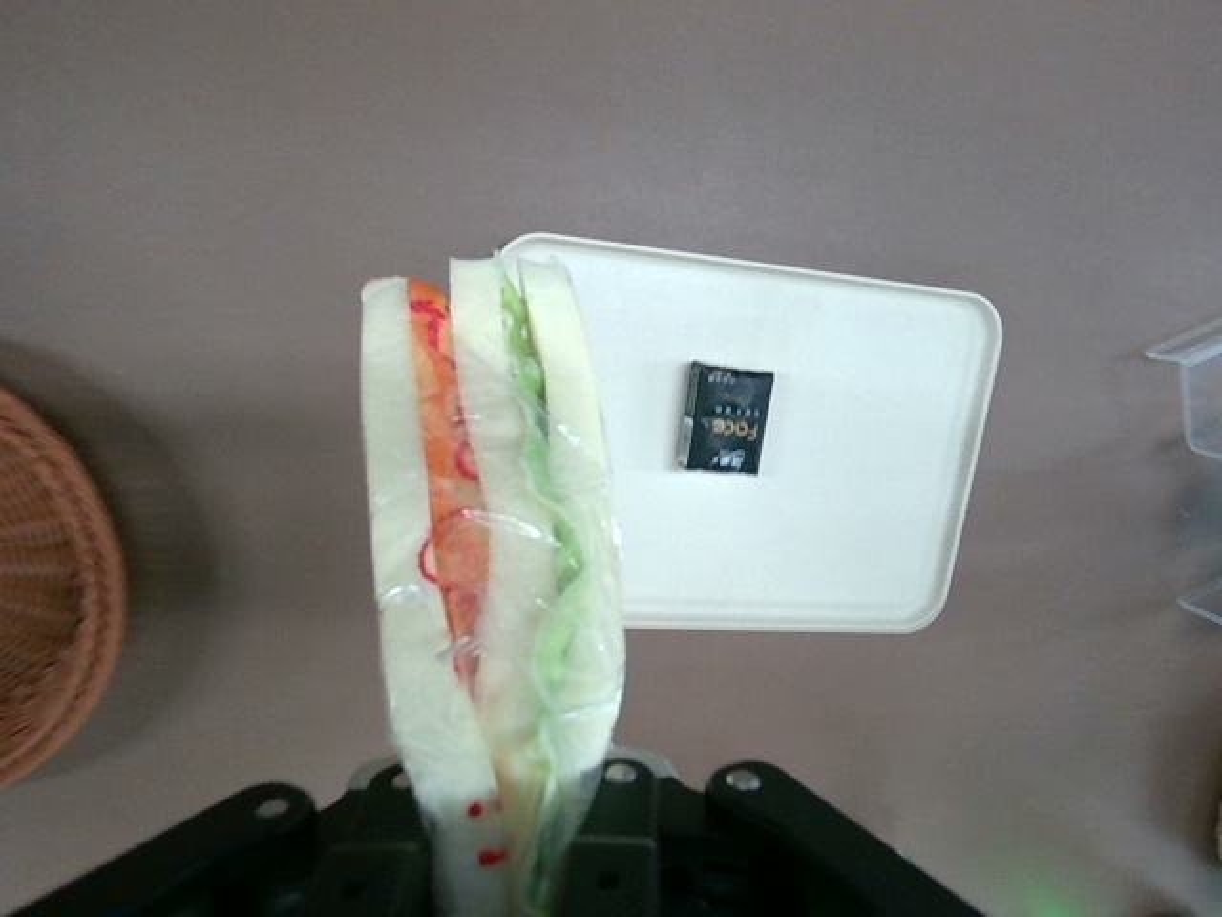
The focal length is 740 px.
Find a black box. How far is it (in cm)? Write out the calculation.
Pixel: (730, 415)
Opposite edges: (716, 472), (732, 370)
Apparent size = sqrt((732 - 716)^2 + (472 - 370)^2) = 103 px
Physical size ≈ 6.9 cm
Distance = focal length * physical size / apparent size = 740 * 6.9 / 103 = 49.6 cm
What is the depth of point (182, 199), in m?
0.433
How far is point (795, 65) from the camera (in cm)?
48.3
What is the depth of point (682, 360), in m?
0.510
